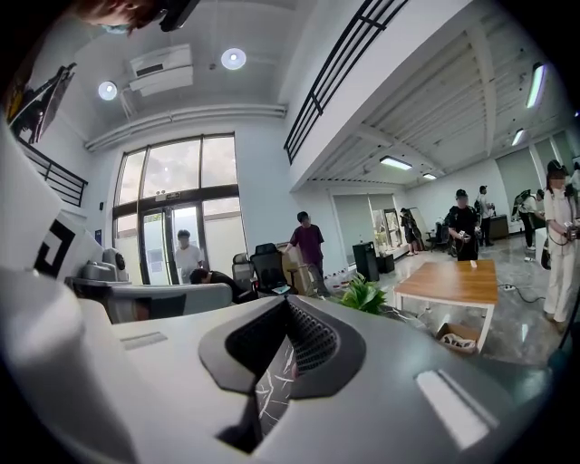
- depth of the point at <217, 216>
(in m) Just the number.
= 2.92
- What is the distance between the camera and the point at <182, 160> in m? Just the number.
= 2.74
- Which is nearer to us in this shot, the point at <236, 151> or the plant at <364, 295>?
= plant at <364, 295>
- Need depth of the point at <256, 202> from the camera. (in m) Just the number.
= 2.97
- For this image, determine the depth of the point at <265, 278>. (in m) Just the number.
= 2.07
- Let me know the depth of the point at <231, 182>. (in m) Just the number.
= 3.06
